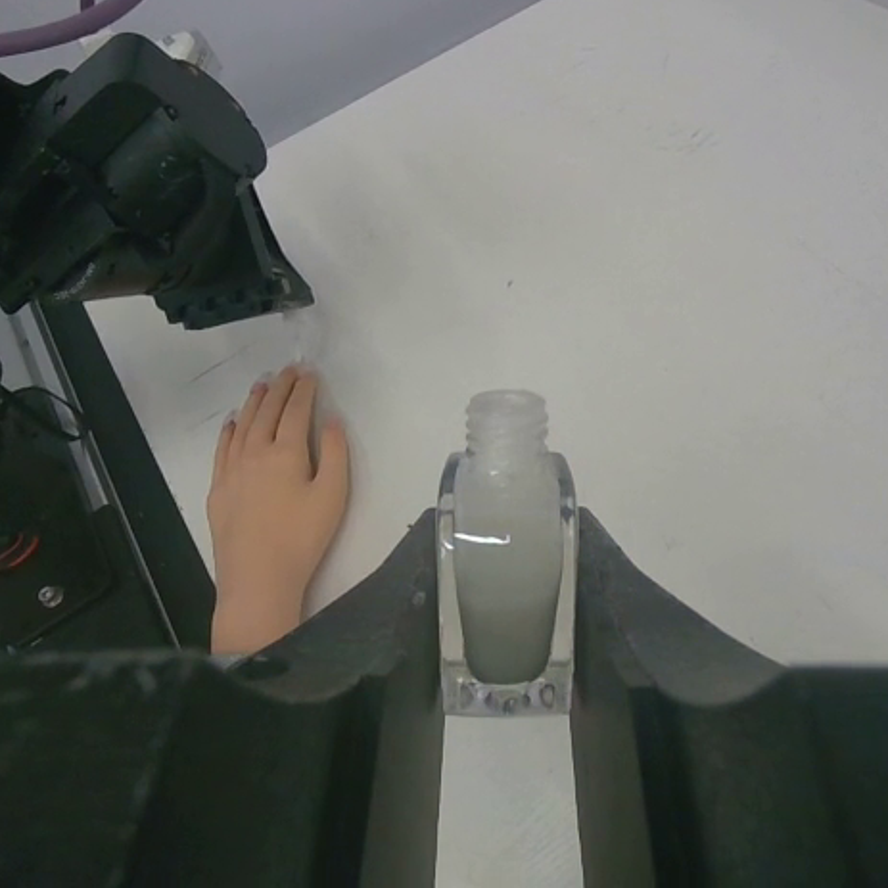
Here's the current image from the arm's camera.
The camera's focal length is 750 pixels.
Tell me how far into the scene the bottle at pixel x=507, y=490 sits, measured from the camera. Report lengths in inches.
4.4 inches.

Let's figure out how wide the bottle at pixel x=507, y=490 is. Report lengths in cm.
1.6 centimeters.

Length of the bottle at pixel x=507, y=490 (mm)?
44 millimeters.

